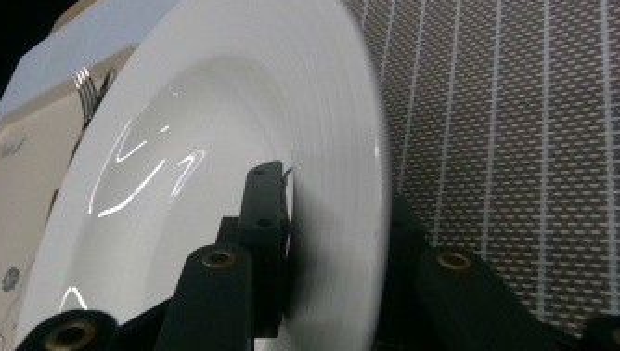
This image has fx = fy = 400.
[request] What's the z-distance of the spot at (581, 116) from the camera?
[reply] About 107 millimeters.
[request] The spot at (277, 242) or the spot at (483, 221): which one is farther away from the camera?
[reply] I think the spot at (483, 221).
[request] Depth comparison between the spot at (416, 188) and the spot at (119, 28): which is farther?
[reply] The more distant is the spot at (119, 28).
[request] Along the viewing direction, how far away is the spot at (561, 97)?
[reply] About 112 millimeters.
